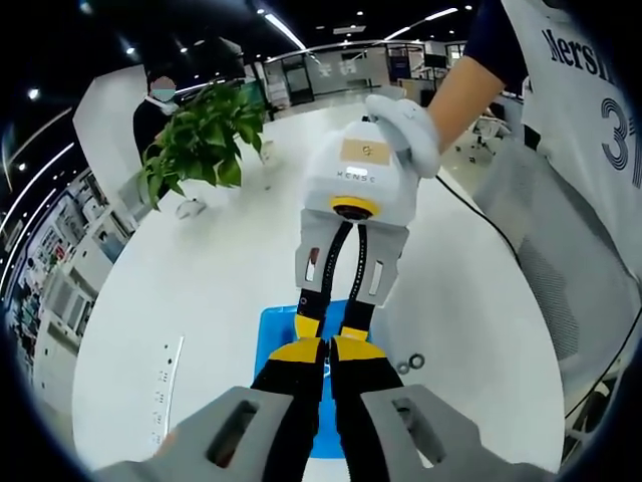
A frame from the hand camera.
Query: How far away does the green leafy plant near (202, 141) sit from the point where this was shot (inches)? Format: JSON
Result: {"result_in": 14}
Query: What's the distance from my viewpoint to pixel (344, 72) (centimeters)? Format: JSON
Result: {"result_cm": 457}
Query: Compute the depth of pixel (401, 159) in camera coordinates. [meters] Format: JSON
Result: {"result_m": 0.11}
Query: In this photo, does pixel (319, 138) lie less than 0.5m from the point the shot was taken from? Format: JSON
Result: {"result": false}
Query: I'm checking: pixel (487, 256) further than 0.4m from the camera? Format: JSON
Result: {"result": false}
